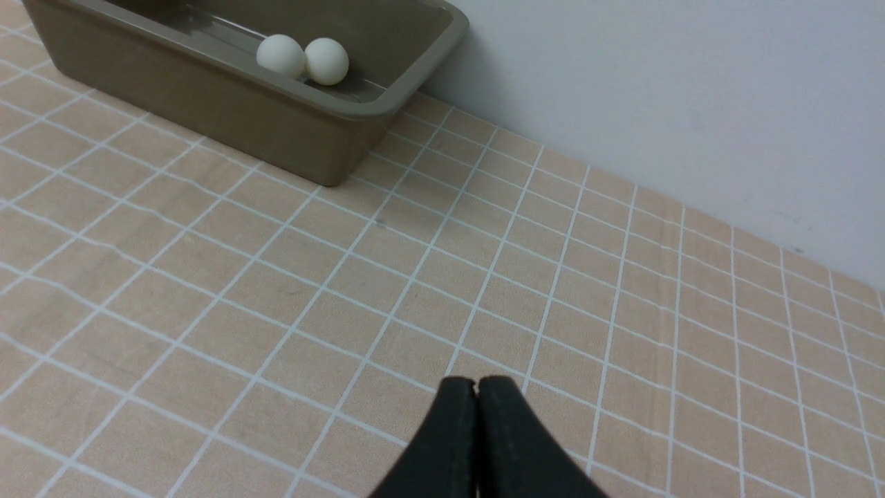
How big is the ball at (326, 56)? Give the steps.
Real size ~ 4.0 cm
Opposite edges: (324, 38), (329, 84)
Apparent size = sqrt((329 - 324)**2 + (84 - 38)**2) = 46 px
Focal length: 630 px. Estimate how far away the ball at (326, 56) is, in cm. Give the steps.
Depth = focal length * real size / apparent size = 630 * 4.0 / 46 = 54.8 cm
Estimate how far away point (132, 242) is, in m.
0.394
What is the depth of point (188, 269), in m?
0.391
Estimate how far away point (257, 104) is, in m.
0.431
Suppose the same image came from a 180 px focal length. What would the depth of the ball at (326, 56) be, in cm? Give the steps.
Depth = focal length * real size / apparent size = 180 * 4.0 / 46 = 15.7 cm
